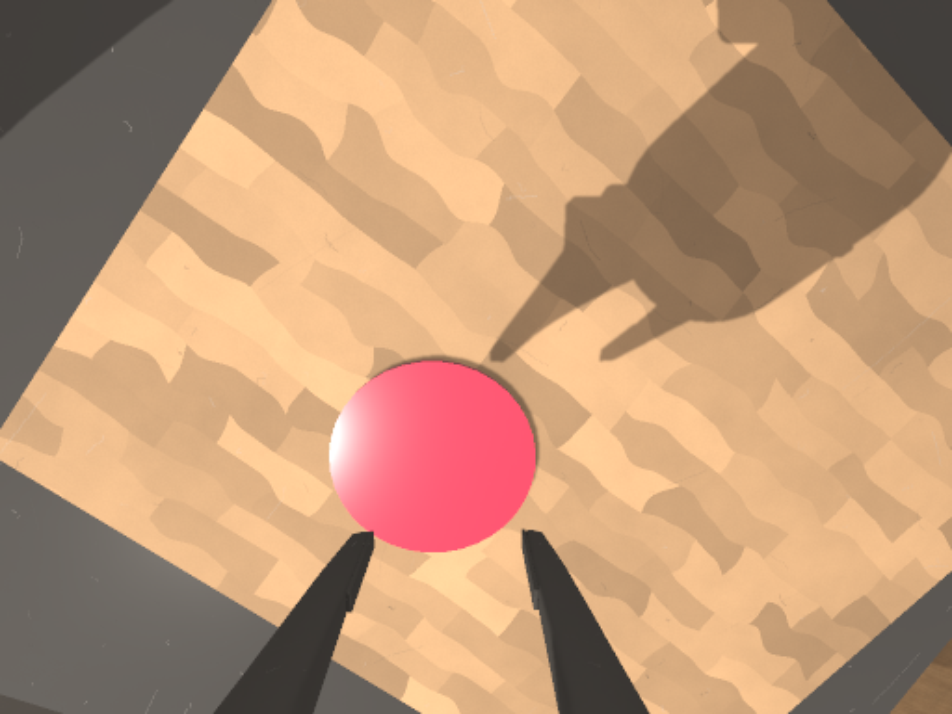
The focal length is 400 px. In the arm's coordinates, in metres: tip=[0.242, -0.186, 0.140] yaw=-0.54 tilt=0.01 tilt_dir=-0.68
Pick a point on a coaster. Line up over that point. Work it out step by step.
Coaster: pixel (432, 456)
Going straight down, the gripper lands at: (453, 435)
Error right in the image ≈ -0.009 m
Error up in the image ≈ -0.010 m
Image right, in the arm's axes = (cos(yaw), sin(yaw)) = (cos(-0.54), sin(-0.54)) = (0.858, -0.514)
Image up, in the arm's axes = (-sin(yaw), cos(yaw)) = (0.514, 0.858)
Move = error right × image right + error up × image up = -0.009 × (0.858, -0.514) + (-0.010) × (0.514, 0.858) = (-0.013, -0.004) m
New position = tip + move = (0.242, -0.186) + (-0.013, -0.004) = (0.229, -0.190) m
Length of the move = √((-0.013)² + (-0.004)²) = 0.014 m
Lined up already (within 0.02 m)? 0.014 < 0.02, so yes
